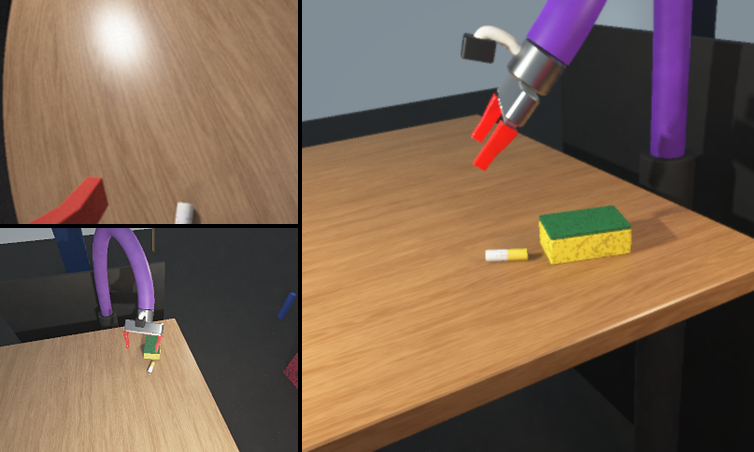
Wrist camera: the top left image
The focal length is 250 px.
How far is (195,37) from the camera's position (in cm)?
28.7

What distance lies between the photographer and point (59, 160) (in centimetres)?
26.4

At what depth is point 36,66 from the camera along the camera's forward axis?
330 millimetres

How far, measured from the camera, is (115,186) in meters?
0.237

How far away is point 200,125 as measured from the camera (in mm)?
241

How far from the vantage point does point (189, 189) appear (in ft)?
0.721

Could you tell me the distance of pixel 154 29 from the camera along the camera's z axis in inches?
12.00

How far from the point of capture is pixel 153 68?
281 mm

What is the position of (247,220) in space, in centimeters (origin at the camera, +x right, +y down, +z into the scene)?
(8.5, 9.6, 19.6)

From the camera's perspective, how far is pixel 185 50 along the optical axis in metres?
0.282

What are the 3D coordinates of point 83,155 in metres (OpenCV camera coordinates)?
(-0.070, 0.043, 0.259)
